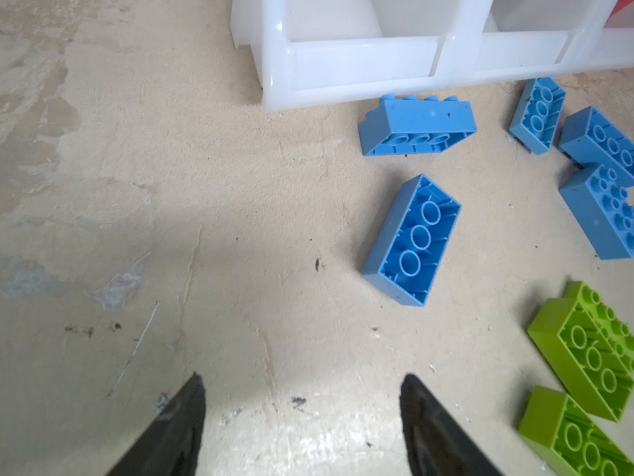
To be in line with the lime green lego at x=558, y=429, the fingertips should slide 15.2 cm right.
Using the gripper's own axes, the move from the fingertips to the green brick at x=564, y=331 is 17.0 cm right, 6.2 cm down and 7.8 cm forward.
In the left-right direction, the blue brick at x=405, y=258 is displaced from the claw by 5.9 cm right.
